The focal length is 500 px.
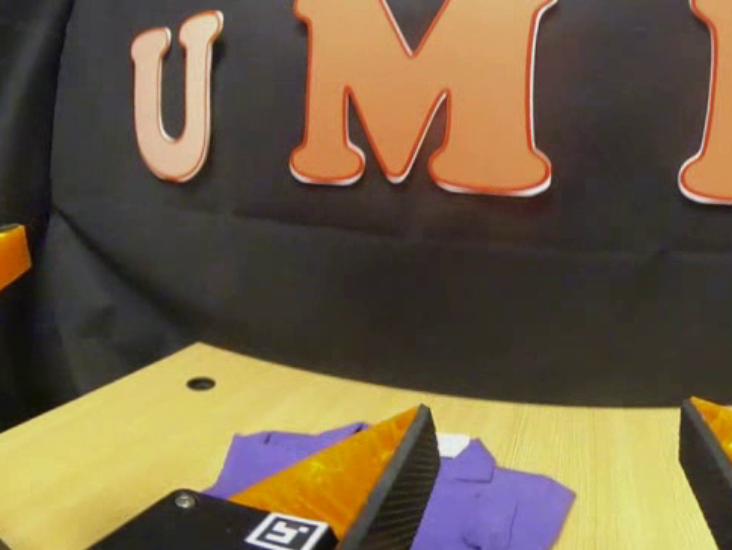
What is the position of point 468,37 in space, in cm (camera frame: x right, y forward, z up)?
(10.2, 48.9, 30.7)

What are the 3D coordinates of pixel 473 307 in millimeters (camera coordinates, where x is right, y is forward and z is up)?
(148, 671, -52)

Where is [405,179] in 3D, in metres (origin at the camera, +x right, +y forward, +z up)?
(0.048, 0.611, 0.137)

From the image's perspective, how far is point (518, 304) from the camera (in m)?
0.639

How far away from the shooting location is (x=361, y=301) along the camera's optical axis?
2.450ft

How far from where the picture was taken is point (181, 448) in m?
0.629

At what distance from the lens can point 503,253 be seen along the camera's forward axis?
0.607m

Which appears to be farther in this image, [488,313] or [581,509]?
[488,313]

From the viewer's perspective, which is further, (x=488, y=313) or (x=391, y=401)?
(x=391, y=401)

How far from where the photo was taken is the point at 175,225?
0.853 m

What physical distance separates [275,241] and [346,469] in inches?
26.15

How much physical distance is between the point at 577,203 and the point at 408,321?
1.061 ft

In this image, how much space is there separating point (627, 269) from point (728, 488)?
53.4 centimetres

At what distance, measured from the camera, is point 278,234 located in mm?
754

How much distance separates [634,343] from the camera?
59.8 centimetres

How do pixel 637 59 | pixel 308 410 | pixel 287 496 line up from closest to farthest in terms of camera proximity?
pixel 287 496 → pixel 637 59 → pixel 308 410

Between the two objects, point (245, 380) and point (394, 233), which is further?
point (245, 380)

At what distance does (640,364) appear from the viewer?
613mm

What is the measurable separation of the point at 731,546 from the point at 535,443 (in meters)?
0.600

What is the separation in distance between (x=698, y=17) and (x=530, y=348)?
54.8 cm

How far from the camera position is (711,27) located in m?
0.360

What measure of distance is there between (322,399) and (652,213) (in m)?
0.596

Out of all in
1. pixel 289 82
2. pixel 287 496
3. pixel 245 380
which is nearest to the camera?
pixel 287 496
